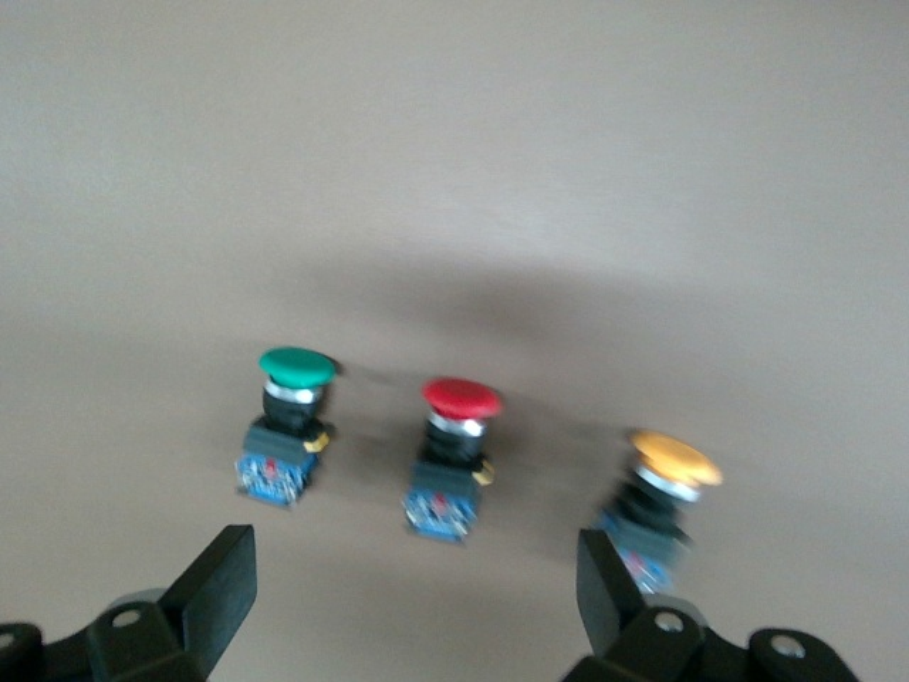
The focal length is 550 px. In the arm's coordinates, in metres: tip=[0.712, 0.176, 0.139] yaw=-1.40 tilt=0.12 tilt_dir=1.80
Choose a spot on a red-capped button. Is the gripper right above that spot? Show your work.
Red-capped button: pixel (456, 398)
Going straight down, the gripper lands at: (460, 435)
Error right in the image ~ -0.002 m
Error up in the image ~ 0.020 m
Image right, in the arm's axes = (cos(yaw), sin(yaw)) = (cos(-1.40), sin(-1.40)) = (0.170, -0.985)
Image up, in the arm's axes = (-sin(yaw), cos(yaw)) = (0.985, 0.170)
Move = error right * image right + error up * image up = -0.002 * (0.170, -0.985) + 0.020 * (0.985, 0.170) = (0.019, 0.005) m
Target = tip + move = (0.712, 0.176) + (0.019, 0.005) = (0.731, 0.181) m
Length of the move = sqrt(0.019**2 + 0.005**2) = 0.01965 m
Lined up (within 0.02 m)? 0.01965 < 0.02, so yes
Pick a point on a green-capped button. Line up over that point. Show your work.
Green-capped button: pixel (294, 368)
Going straight down, the gripper lands at: (460, 435)
Error right in the image ~ -0.083 m
Error up in the image ~ 0.035 m
Image right, in the arm's axes = (cos(yaw), sin(yaw)) = (cos(-1.40), sin(-1.40)) = (0.170, -0.985)
Image up, in the arm's axes = (-sin(yaw), cos(yaw)) = (0.985, 0.170)
Move = error right * image right + error up * image up = -0.083 * (0.170, -0.985) + 0.035 * (0.985, 0.170) = (0.020, 0.088) m
Target = tip + move = (0.712, 0.176) + (0.020, 0.088) = (0.732, 0.264) m
Length of the move = sqrt(0.020**2 + 0.088**2) = 0.090 m
Lined up already (within 0.02 m)? 0.090 >= 0.02, so no
